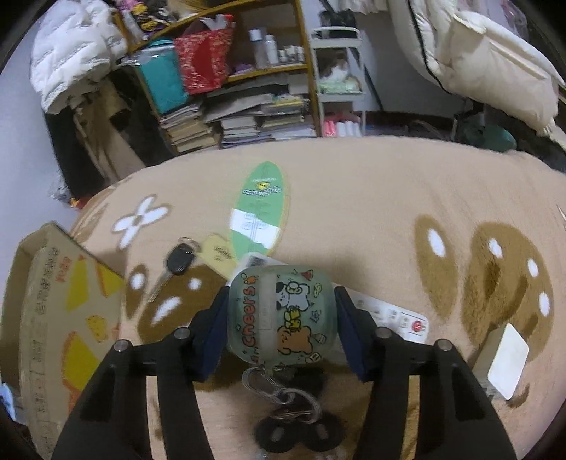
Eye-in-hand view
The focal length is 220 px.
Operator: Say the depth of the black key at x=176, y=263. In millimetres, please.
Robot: Approx. 187 mm
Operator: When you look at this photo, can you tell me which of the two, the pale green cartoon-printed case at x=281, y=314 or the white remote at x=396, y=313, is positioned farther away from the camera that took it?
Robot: The white remote
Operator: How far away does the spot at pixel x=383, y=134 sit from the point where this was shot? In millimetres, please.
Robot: Approx. 977 mm
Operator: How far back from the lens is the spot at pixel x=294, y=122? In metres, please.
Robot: Approx. 0.863 m
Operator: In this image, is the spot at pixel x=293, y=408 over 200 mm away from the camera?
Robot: Nope
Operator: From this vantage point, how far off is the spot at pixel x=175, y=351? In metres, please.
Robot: Approx. 0.063 m
